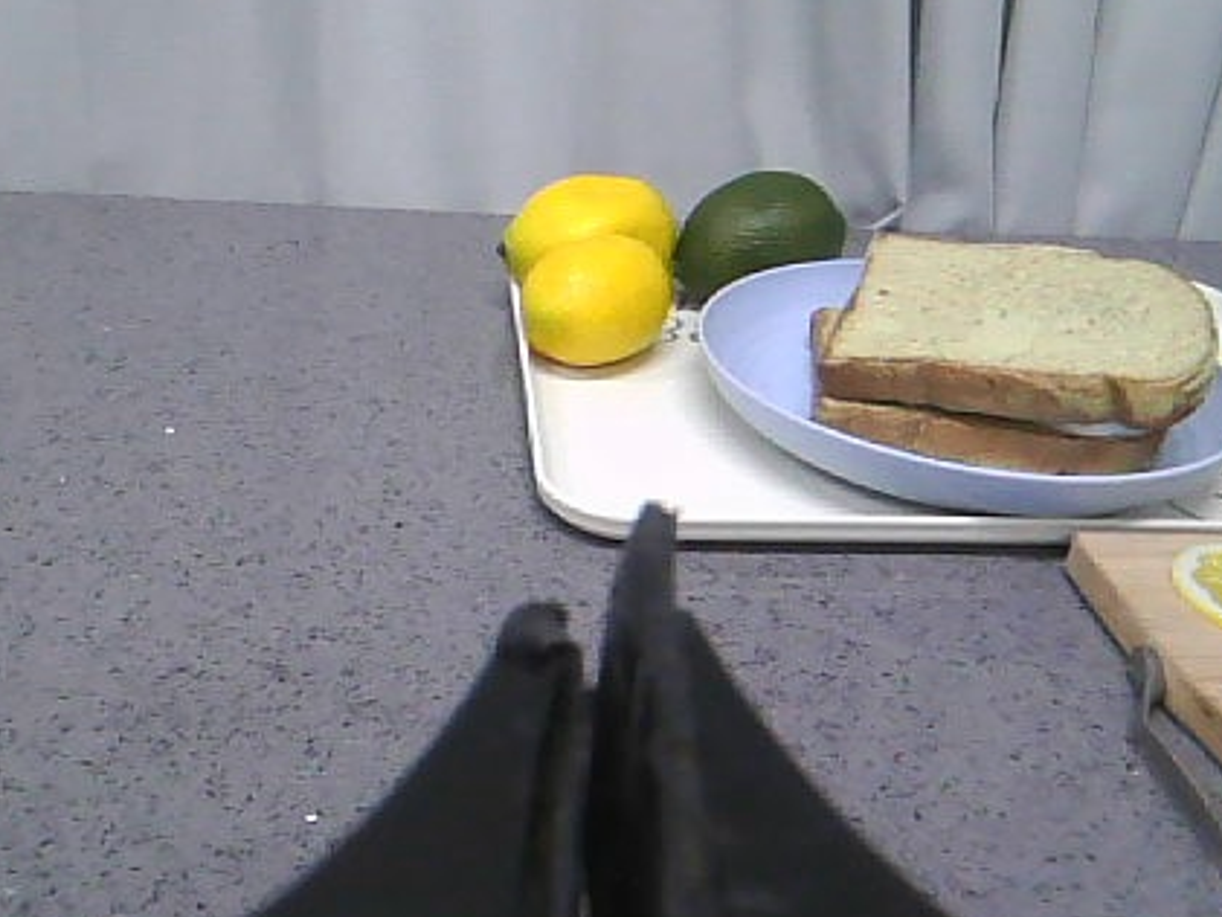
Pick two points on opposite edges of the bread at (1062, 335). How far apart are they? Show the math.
Physical span ≈ 13.9 cm
Endpoints: (846, 311), (1215, 352)
Span in the image = √((1215 - 846)² + (352 - 311)²) = 371 px
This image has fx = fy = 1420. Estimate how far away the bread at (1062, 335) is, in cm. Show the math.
Depth = focal length · physical span / span in the image = 1420 · 13.9 / 371 = 53.2 cm
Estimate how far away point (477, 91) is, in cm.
79.1
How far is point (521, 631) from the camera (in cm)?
12.7
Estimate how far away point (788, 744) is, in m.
0.41
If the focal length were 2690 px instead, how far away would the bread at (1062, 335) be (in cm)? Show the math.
Depth = focal length · physical span / span in the image = 2690 · 13.9 / 371 = 100.8 cm
